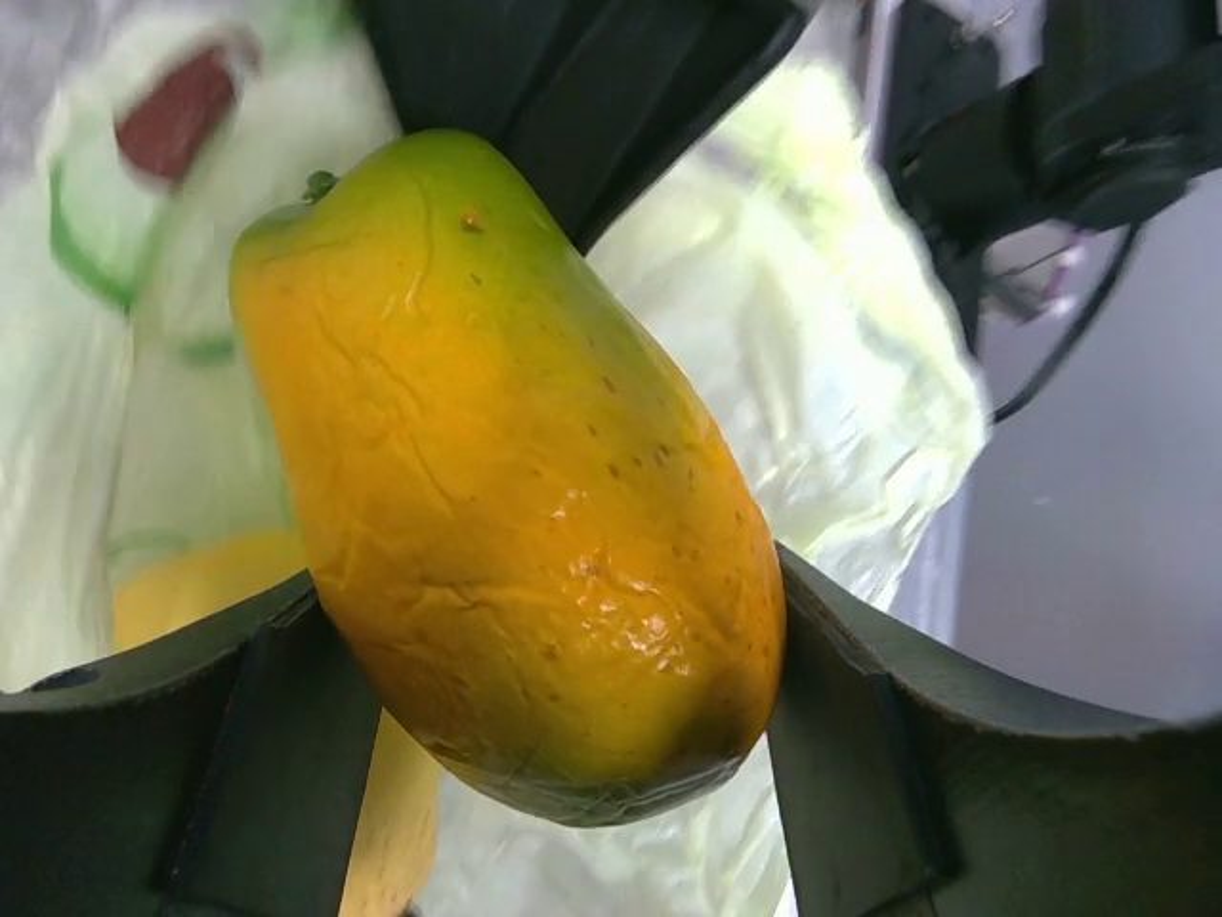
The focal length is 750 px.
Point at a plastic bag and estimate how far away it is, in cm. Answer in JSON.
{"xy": [770, 266], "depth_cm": 15.8}
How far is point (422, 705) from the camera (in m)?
0.09
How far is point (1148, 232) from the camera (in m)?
0.45
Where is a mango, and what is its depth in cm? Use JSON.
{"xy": [541, 553], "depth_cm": 8.6}
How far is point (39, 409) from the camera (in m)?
0.16
